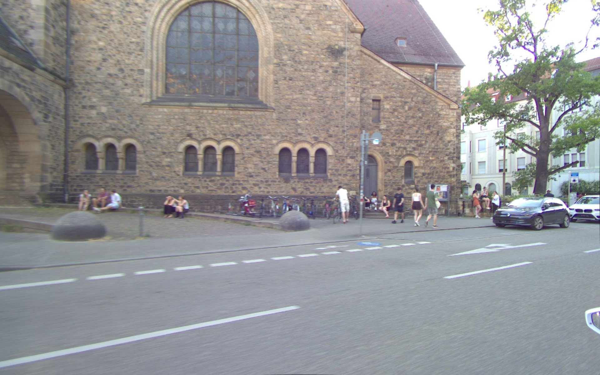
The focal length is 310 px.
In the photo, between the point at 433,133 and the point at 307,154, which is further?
the point at 433,133

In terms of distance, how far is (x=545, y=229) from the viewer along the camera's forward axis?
13301 mm

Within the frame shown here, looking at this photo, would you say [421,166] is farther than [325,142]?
Yes

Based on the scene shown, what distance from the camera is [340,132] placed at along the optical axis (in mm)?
17919

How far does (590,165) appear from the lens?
133 ft

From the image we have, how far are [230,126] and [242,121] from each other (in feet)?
2.47

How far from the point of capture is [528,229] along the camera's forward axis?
507 inches

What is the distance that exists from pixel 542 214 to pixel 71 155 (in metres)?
23.6

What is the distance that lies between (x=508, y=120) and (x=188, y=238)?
120ft

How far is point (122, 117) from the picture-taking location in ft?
54.8

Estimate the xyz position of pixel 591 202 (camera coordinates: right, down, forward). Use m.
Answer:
(16.87, 0.74, 17.95)

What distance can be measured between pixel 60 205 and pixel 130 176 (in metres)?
3.33

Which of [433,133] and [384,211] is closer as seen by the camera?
[384,211]

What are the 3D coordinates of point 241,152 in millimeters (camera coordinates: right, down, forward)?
(-3433, -2037, 17376)

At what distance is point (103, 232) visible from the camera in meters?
9.29

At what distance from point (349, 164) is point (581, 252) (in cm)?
1138

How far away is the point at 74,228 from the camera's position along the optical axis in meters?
8.43

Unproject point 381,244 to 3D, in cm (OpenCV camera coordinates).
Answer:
(227, 151, 885)

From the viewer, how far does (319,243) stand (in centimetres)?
900

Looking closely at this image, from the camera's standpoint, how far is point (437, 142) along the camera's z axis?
19.6 m

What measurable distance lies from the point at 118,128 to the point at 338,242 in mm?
14103
